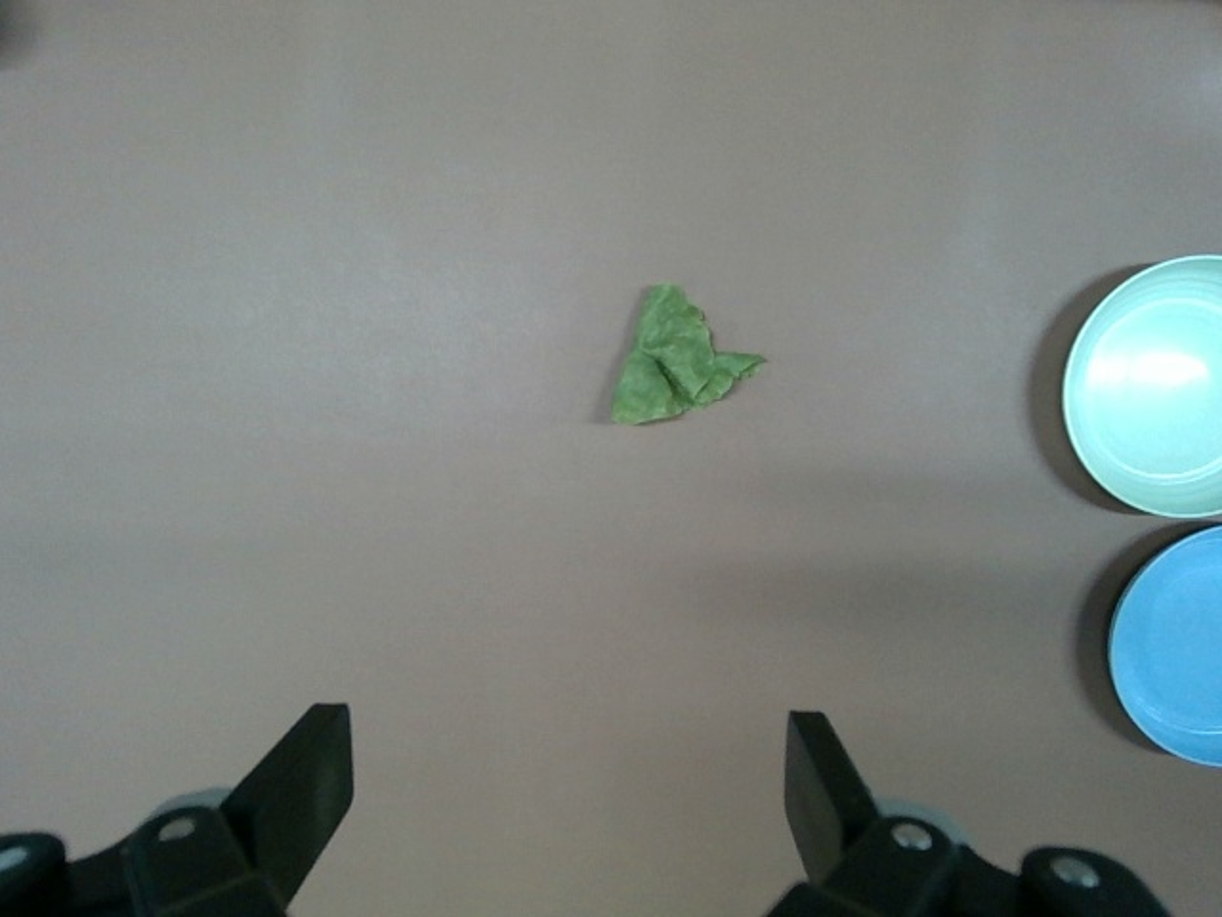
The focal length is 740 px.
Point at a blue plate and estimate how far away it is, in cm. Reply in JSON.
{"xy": [1175, 652], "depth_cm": 59.5}
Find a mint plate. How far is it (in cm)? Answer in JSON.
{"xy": [1156, 392], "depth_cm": 57.7}
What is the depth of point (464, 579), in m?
0.609
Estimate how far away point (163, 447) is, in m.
0.604
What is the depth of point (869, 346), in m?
0.585
